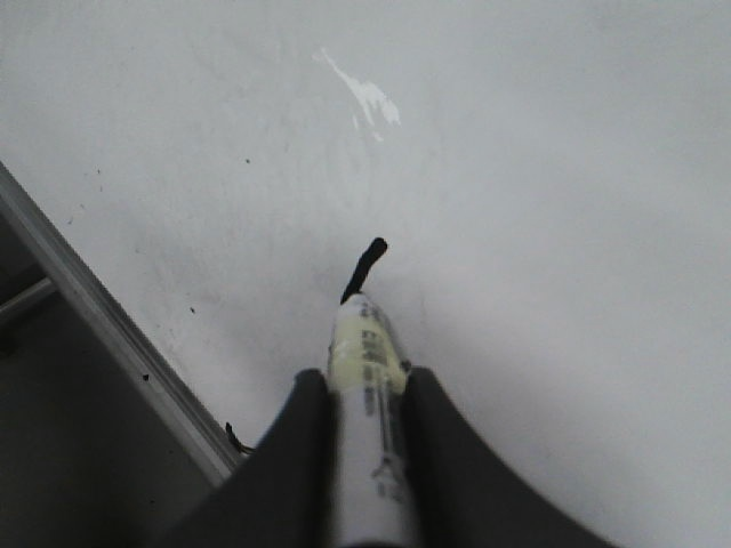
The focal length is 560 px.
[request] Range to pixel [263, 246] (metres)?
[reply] Maybe 0.212 m.
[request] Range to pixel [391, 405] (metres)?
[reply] Maybe 0.096 m.
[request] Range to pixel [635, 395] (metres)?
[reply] Maybe 0.152 m.
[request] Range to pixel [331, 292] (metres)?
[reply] Maybe 0.199 m.
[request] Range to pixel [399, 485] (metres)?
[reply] Maybe 0.076 m.
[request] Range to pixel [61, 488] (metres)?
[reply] Maybe 1.071 m.
